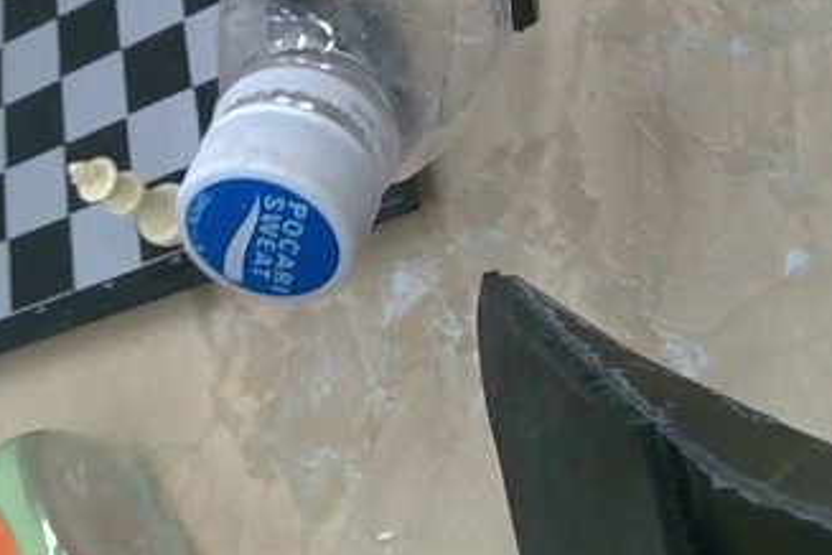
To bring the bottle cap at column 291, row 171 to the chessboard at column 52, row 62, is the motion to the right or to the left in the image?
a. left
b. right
a. left
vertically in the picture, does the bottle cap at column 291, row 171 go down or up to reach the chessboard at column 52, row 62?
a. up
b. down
a. up
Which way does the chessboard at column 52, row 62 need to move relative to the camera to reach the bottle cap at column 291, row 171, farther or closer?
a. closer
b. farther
a. closer
